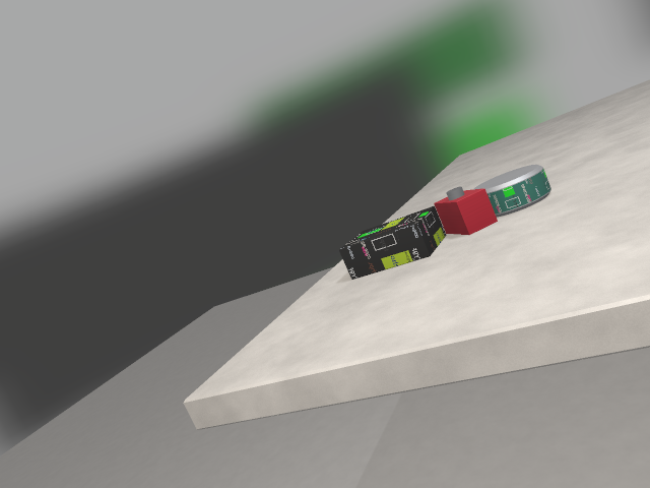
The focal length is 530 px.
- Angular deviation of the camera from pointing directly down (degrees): 83°
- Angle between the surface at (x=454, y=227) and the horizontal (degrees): 90°
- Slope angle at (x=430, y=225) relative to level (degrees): 90°
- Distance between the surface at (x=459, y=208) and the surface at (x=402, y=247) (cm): 8 centimetres
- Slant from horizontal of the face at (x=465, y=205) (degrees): 90°
